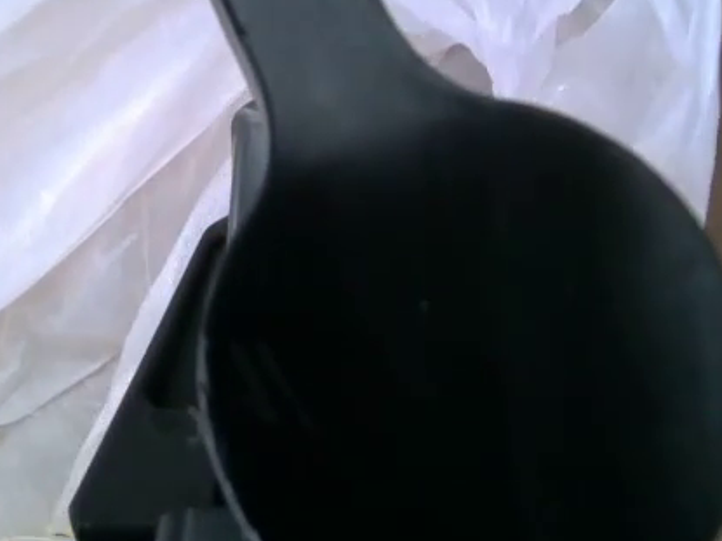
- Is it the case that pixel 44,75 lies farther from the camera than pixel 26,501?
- No
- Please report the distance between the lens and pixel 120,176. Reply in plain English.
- The depth is 17.9 cm.
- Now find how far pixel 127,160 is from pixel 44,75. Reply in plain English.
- Estimated: 3.7 cm.
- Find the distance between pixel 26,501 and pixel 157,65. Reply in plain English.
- roughly 15.1 cm
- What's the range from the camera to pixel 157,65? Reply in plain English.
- Roughly 17.1 cm from the viewpoint.
